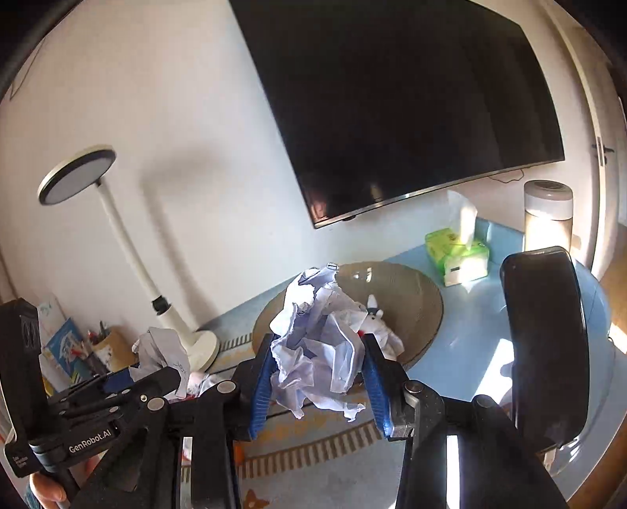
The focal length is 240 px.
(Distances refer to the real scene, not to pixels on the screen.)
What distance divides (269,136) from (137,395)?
466mm

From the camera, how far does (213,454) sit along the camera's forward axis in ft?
0.141

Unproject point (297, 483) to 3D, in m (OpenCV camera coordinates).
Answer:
(-0.018, 0.242, 0.173)

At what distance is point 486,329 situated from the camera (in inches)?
10.93

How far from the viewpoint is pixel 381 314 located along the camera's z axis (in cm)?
35.3

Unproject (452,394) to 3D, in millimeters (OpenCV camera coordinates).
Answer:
(164, 160, 215)

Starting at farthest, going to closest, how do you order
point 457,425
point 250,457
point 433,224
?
point 433,224 → point 250,457 → point 457,425

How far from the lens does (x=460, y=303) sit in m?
0.348

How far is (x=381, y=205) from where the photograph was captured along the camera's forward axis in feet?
1.356

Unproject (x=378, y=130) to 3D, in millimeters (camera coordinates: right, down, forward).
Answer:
(112, -218, 375)

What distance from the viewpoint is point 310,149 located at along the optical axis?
370 millimetres

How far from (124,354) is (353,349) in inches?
26.02

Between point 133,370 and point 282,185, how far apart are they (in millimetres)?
415

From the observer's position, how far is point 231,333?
19.45 inches

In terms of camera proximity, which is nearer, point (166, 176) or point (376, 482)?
point (376, 482)

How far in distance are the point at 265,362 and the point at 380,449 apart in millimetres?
205

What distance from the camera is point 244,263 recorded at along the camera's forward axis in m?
0.511

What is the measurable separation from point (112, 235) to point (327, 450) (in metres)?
0.598

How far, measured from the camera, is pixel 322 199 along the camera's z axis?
39.7 centimetres

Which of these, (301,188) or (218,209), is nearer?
(301,188)

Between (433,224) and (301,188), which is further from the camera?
(433,224)

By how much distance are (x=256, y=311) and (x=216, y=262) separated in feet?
0.459

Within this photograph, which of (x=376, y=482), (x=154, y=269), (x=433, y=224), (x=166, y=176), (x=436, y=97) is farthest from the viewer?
(x=433, y=224)
